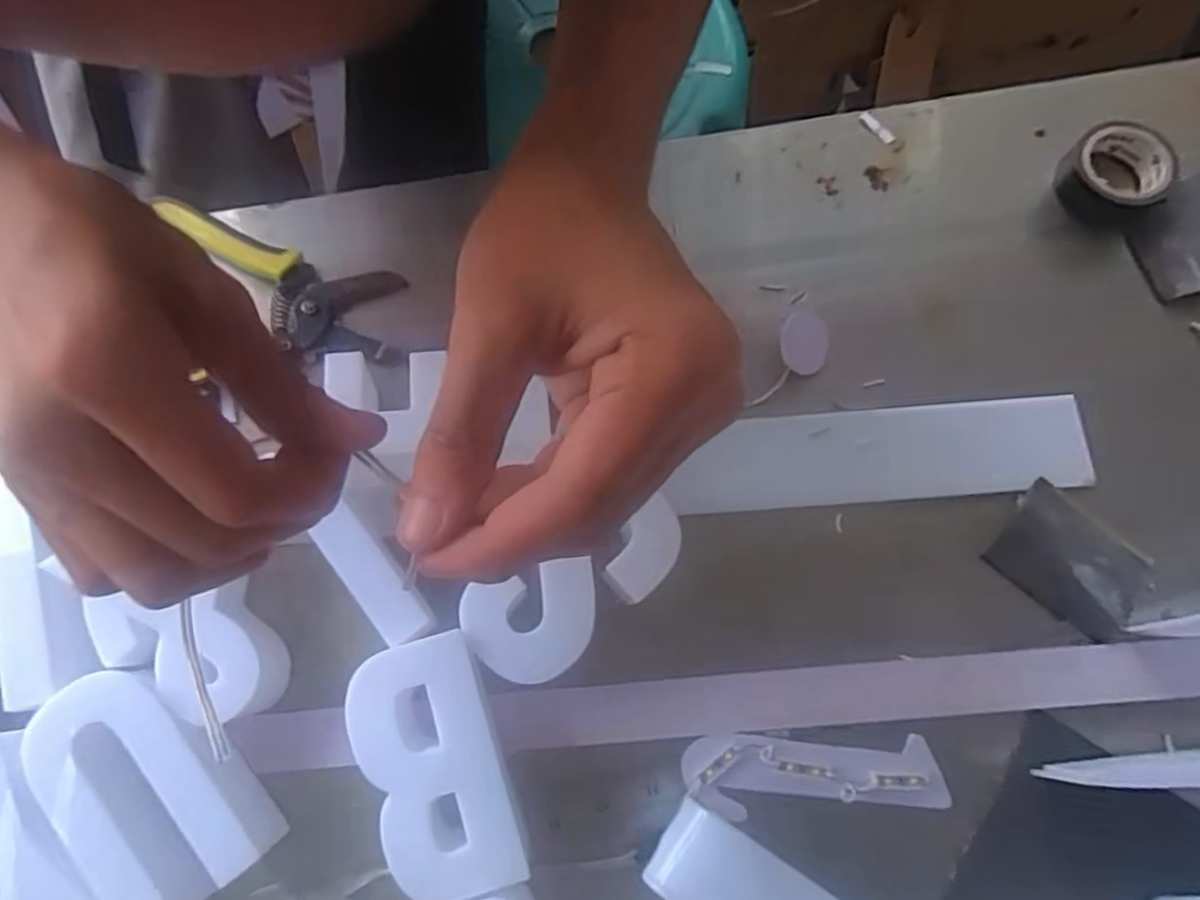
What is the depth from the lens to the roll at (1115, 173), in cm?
41.3
